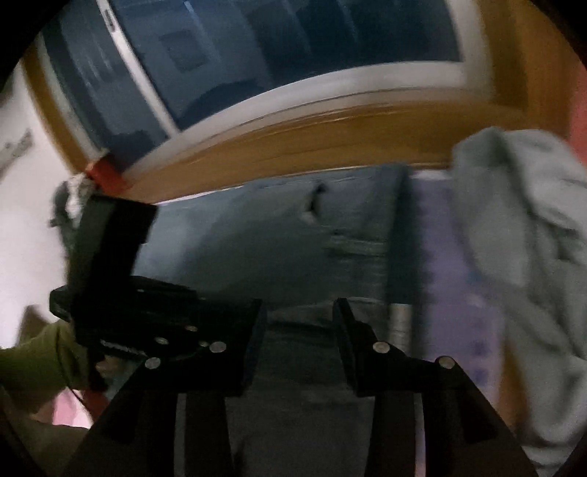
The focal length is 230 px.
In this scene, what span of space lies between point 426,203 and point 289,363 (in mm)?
190

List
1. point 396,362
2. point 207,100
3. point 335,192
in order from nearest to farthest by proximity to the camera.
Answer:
point 396,362 < point 335,192 < point 207,100

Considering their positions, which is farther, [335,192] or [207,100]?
[207,100]

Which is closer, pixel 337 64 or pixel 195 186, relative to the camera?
pixel 337 64

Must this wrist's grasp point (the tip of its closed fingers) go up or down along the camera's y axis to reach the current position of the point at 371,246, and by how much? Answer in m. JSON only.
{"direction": "up", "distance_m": 0.035}

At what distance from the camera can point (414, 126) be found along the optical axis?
0.22 meters

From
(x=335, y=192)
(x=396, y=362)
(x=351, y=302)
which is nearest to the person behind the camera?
(x=396, y=362)

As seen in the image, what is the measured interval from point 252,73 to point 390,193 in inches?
13.36

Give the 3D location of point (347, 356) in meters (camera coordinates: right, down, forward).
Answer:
(0.022, 0.048, 0.086)

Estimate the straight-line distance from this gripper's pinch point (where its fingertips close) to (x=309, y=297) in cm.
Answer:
3.9

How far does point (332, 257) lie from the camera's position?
0.18 m

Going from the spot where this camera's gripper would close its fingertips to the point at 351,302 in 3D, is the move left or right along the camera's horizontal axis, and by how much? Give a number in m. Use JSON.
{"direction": "right", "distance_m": 0.037}

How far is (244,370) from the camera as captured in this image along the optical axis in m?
0.07

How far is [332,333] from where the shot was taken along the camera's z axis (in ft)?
0.46

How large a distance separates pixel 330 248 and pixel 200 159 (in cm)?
32.5

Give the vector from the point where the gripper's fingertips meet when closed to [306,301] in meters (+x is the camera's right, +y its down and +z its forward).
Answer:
(0.007, 0.006, 0.035)

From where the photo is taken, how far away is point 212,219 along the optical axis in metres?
0.30

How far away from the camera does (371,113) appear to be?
0.23 m

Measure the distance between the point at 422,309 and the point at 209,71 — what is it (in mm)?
512

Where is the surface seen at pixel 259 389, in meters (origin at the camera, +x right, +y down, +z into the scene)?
(-0.026, 0.101, 0.132)

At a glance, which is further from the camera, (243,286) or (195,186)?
(195,186)

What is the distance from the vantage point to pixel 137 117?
1.540 feet

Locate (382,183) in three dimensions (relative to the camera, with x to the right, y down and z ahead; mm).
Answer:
(82, -58, 198)

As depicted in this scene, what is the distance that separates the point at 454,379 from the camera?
0.177ft

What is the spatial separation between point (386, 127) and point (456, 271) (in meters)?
0.19

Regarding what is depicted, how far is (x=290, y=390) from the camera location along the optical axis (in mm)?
126

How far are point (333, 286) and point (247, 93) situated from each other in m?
0.39
